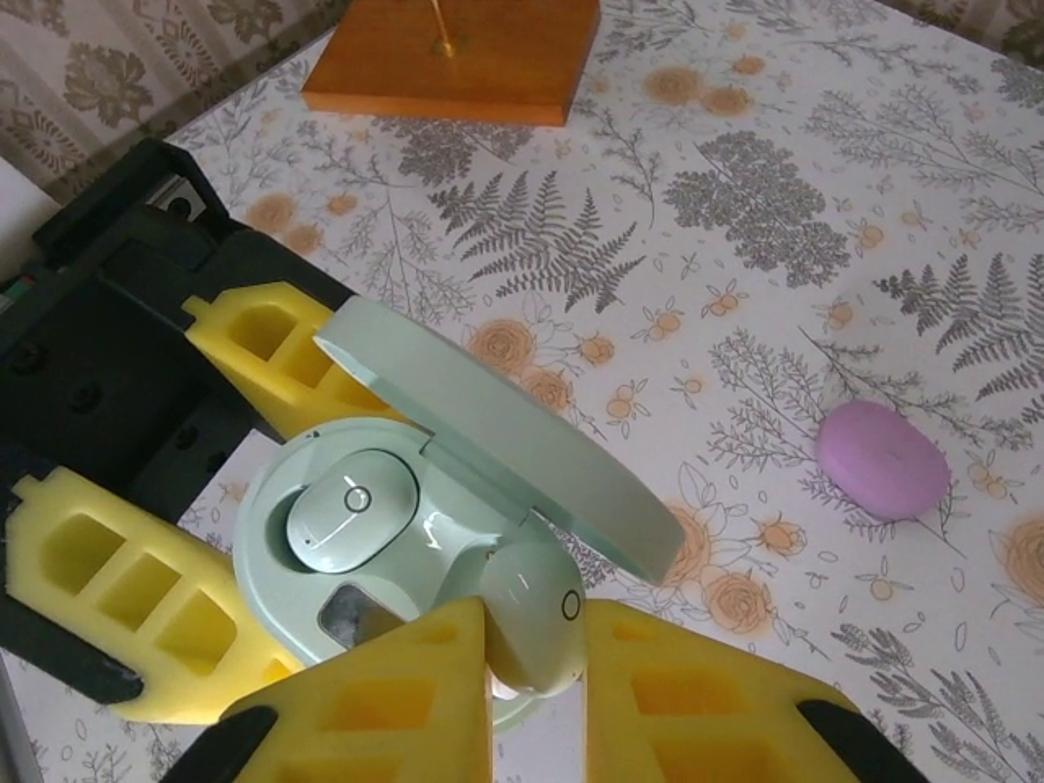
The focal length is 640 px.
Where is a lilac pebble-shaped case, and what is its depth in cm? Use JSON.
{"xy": [884, 459], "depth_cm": 29.1}
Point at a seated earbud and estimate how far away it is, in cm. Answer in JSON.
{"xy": [348, 508], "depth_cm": 10.0}
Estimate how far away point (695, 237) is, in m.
0.394
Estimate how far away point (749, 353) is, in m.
0.354
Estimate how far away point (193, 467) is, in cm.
14.0
